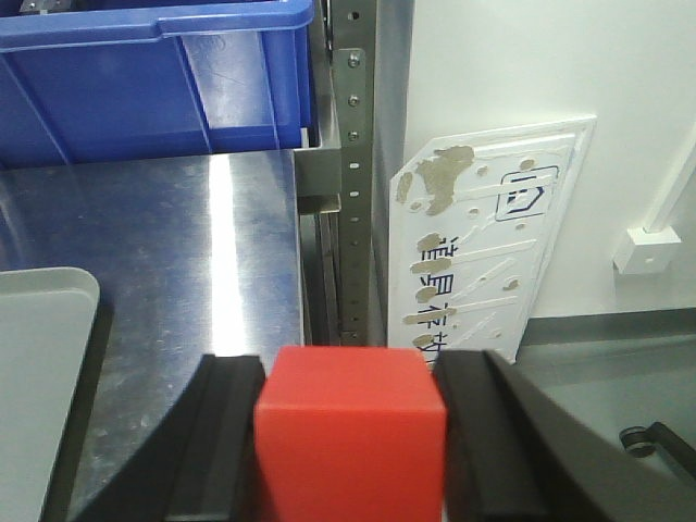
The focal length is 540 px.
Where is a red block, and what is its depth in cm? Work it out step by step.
Pixel: (351, 419)
Endpoints: (256, 434), (445, 434)
Span in pixels = 445 − 256 = 189 px
Actual span ≈ 3.1 cm
Depth = focal length × actual span / span in pixels = 540 × 3.1 / 189 = 8.9 cm
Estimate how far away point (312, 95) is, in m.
0.552
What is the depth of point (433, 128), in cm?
77.2
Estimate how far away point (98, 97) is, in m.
0.458
